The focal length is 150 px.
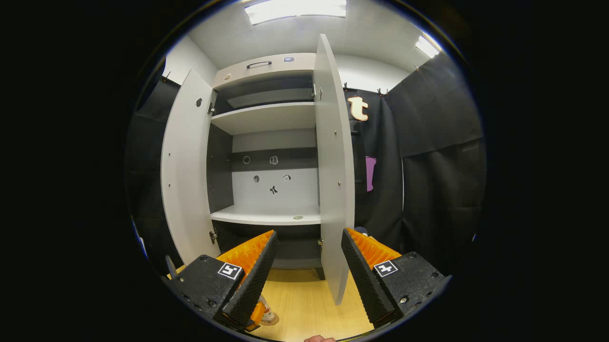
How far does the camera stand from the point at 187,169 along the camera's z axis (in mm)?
371

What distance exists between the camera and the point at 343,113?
0.176 metres

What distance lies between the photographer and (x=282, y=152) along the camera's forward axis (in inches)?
30.65

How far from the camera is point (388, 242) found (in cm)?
97.4

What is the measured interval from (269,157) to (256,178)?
0.157 metres

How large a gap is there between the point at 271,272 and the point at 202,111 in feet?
2.718

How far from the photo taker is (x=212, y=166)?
55.3cm

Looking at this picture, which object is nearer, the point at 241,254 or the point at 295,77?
the point at 241,254

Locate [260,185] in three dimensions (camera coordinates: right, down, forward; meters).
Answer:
(-0.256, 0.023, 0.808)

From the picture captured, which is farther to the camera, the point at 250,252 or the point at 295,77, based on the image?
the point at 295,77

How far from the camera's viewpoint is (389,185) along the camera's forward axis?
0.949 metres

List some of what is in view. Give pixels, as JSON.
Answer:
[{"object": "bottle", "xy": [267, 315]}]

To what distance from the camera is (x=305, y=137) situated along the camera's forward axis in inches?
29.89

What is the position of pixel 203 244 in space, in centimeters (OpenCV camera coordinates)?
(-41.0, 28.6, 40.4)

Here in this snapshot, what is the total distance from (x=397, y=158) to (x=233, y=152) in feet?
3.758

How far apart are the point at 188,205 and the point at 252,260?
18.46 inches

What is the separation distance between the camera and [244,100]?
1.866 ft

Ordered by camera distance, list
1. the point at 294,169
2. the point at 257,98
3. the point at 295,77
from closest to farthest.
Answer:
the point at 295,77, the point at 257,98, the point at 294,169
